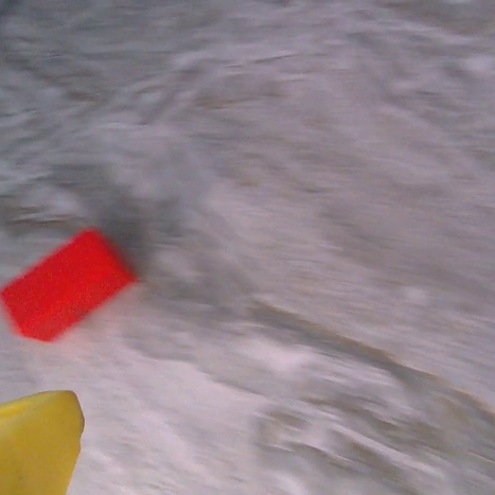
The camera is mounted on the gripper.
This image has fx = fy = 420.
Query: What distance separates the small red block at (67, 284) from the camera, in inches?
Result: Depth: 8.5 in.
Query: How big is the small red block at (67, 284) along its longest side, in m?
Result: That's around 0.063 m.
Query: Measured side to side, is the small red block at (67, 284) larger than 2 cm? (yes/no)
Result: yes
